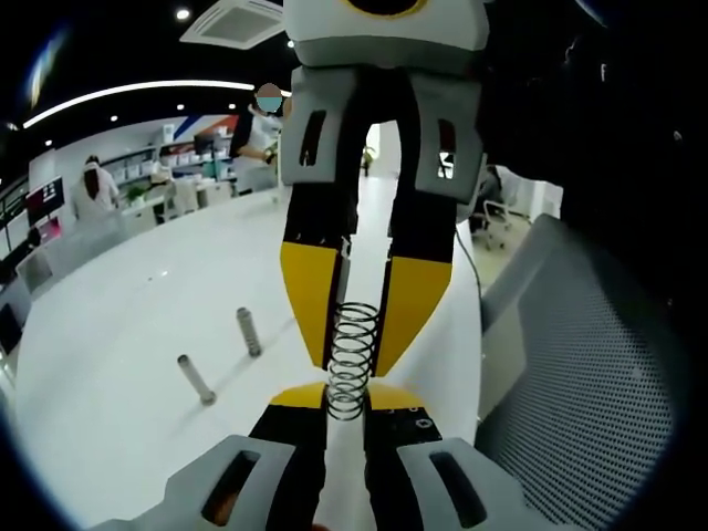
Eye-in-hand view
The spot at pixel [362, 227] and the spot at pixel [498, 374]: which of them is farther from the lens?
=> the spot at pixel [362, 227]
What is the depth value of the spot at pixel [342, 402]? (Unit: cm)
=> around 9 centimeters
Based on this photo, what's the distance between the spot at pixel [252, 225] and the spot at pixel [430, 264]? (Unit: cm)
=> around 69 centimeters
Find the distance between the spot at pixel [252, 225] and the camera. (Unit: cm)
=> around 66 centimeters
Determine whether the spot at pixel [430, 264] is positioned at a distance of less than 3 centimeters from the camera.
=> no
What is the distance between the camera and the spot at pixel [321, 86]? (Unit: cm)
=> around 8 centimeters
